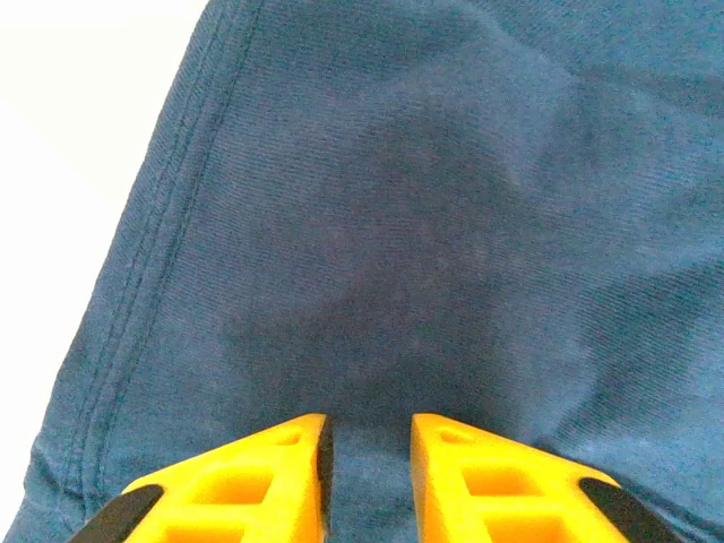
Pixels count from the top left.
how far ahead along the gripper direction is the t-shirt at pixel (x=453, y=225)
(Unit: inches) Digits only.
0.4
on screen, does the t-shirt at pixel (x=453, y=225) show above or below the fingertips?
above
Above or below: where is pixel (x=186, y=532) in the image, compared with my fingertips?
below
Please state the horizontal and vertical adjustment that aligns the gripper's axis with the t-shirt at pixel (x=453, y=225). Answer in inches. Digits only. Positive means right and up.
0.6, 1.7
